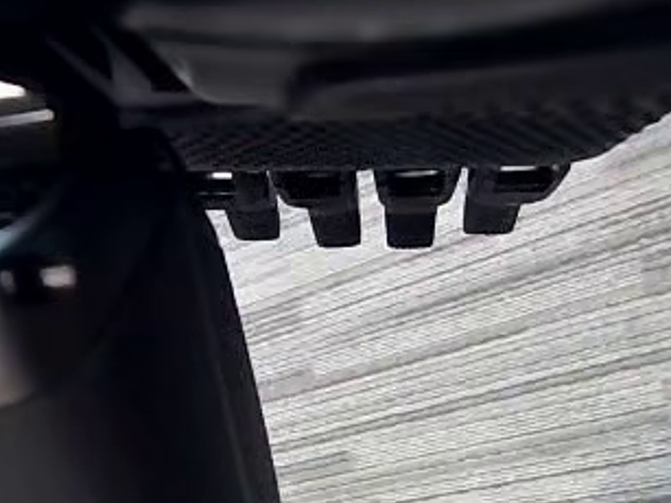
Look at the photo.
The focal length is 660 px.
camera range to pixel (x=523, y=447)	0.583 m
pixel (x=125, y=488) camera range	0.046 m
sensor-to-pixel (x=516, y=99) distance	0.054 m
